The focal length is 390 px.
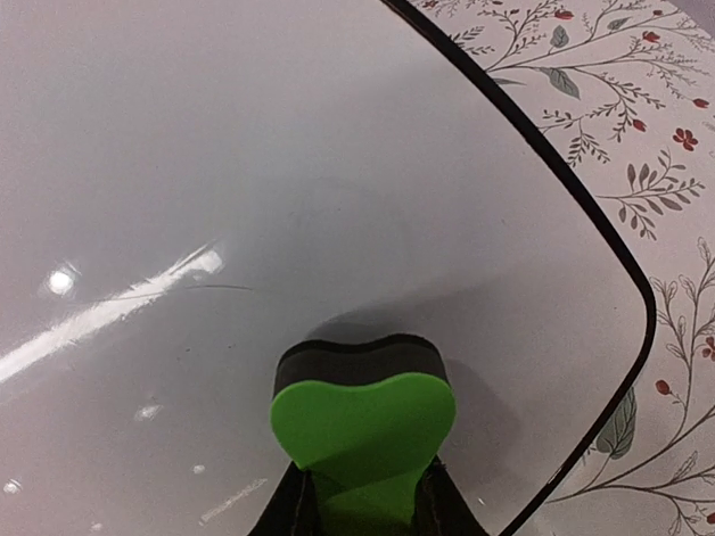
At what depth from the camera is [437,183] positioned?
97mm

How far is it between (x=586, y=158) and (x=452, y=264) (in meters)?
0.150

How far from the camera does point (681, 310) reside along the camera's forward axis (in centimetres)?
13.9

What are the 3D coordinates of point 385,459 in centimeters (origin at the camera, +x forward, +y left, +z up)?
(7.6, -0.6, -4.1)

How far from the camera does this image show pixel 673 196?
15.8cm

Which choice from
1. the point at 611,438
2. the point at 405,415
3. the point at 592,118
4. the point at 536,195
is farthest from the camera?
the point at 592,118

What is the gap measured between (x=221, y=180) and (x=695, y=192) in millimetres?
226

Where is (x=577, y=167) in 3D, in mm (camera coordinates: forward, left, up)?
(189, -124, 56)

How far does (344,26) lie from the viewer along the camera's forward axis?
0.291ft

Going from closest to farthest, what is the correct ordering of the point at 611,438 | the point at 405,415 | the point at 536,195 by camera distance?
the point at 405,415 < the point at 536,195 < the point at 611,438

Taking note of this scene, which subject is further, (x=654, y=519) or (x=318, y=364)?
(x=654, y=519)

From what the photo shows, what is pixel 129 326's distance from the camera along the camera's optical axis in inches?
3.41

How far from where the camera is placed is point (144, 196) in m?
0.085

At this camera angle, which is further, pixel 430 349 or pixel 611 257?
pixel 611 257

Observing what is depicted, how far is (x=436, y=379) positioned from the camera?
0.233ft

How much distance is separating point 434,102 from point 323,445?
0.087m

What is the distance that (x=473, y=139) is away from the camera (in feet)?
0.322

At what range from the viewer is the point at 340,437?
0.241 feet

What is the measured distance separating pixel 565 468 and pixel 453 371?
0.089m

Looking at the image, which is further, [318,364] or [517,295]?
[517,295]

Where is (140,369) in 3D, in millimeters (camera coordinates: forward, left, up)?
(88, 56, -26)

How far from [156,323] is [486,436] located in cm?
10.2

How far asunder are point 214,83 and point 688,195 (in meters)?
0.225
